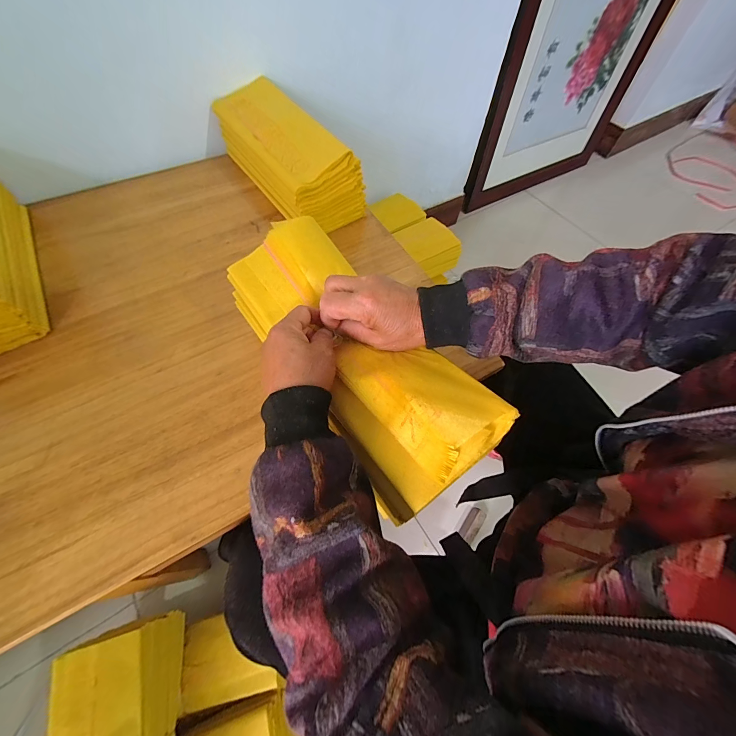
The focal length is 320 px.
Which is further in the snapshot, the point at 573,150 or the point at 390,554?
the point at 573,150

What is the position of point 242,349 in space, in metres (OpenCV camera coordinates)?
(-0.170, -0.025, 0.432)

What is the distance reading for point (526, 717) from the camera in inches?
6.32

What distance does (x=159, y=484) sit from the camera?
0.351 m

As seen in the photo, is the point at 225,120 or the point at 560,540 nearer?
the point at 560,540

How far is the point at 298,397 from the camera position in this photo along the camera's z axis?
0.245 meters

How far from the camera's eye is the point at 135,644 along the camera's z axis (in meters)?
0.486

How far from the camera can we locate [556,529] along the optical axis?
270mm

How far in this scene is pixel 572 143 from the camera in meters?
1.308

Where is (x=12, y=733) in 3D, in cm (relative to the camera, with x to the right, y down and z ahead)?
(-65.6, 67.3, 58.5)

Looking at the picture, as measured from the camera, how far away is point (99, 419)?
382 mm

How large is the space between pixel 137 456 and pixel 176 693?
470 millimetres

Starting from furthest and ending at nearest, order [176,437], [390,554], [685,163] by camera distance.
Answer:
[685,163] → [176,437] → [390,554]

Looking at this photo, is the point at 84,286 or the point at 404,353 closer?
the point at 404,353

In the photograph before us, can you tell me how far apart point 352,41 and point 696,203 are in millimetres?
1525

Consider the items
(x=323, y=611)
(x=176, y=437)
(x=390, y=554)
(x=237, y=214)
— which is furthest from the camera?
(x=237, y=214)

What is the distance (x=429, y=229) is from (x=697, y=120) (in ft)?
6.215

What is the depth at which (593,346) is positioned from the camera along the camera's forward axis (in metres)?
0.276

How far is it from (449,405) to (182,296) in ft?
1.398

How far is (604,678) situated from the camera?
13.5cm

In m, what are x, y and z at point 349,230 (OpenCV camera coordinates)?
(-0.032, -0.238, 0.551)

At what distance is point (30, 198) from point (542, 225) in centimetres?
153.7

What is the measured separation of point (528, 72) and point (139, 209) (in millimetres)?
1171
